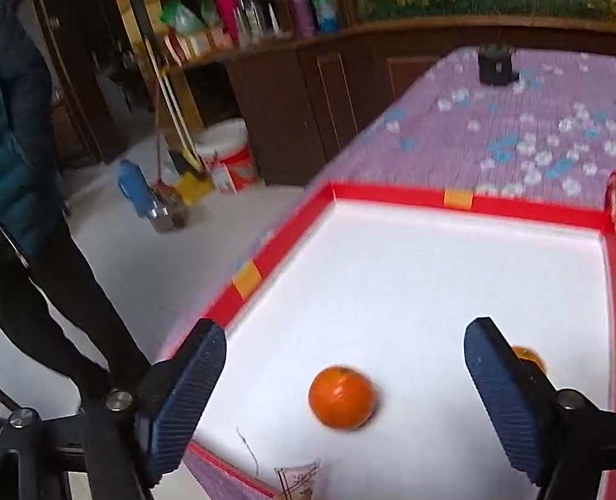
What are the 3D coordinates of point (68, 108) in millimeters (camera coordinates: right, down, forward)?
(-2466, -1358, 3066)

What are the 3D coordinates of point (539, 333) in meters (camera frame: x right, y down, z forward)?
(0.142, 0.055, 0.199)

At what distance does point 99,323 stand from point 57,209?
1.142ft

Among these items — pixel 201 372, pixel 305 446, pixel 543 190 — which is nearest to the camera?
pixel 201 372

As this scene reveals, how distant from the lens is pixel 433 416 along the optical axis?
18.2cm

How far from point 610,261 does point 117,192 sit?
3.038 metres

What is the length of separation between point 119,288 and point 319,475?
5.884ft

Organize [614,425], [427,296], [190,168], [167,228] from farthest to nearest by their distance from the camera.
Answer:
[190,168] > [167,228] > [427,296] > [614,425]

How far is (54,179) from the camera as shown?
27.96 inches

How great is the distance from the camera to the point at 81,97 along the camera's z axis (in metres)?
2.980

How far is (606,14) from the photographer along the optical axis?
84.5cm

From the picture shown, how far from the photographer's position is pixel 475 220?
11.69 inches

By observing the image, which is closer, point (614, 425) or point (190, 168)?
point (614, 425)

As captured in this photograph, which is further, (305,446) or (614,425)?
(305,446)

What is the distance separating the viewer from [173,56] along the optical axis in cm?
175.7

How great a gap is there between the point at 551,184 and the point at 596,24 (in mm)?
1196

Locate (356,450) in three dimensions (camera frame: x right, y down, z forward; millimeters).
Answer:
(23, 107, 179)

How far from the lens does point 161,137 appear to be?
2.293 m

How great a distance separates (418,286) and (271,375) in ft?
0.389

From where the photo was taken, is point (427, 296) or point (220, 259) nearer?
point (427, 296)

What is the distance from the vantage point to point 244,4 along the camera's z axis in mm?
1595

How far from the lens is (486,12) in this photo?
1104 millimetres

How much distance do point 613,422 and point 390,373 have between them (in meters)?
0.161
